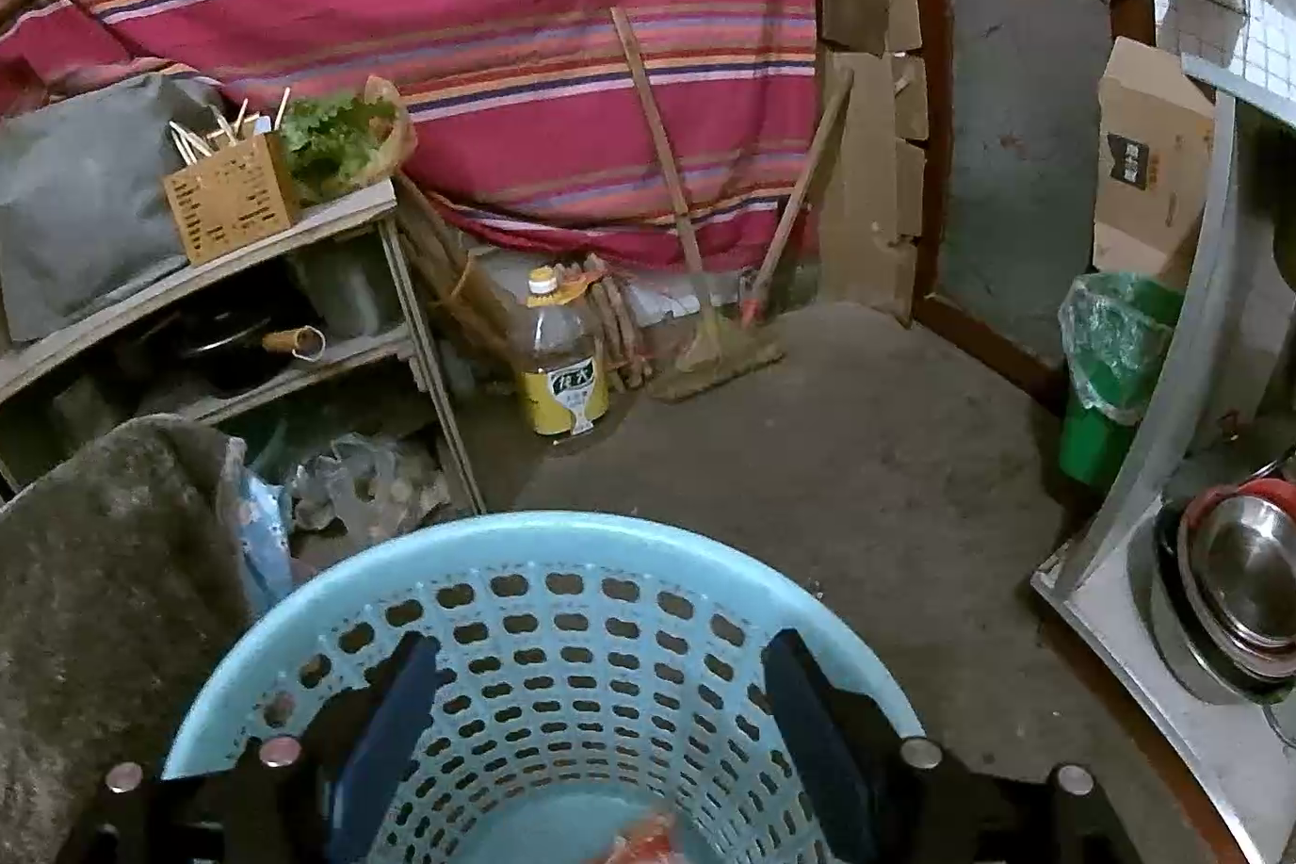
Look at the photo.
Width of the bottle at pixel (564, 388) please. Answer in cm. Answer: 13.7 cm
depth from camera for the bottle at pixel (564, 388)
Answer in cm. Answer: 99.5 cm
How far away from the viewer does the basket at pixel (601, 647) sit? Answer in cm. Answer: 25.5 cm
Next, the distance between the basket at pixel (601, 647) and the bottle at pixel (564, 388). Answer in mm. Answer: 779 mm
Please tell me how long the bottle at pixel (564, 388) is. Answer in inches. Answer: 11.9 in
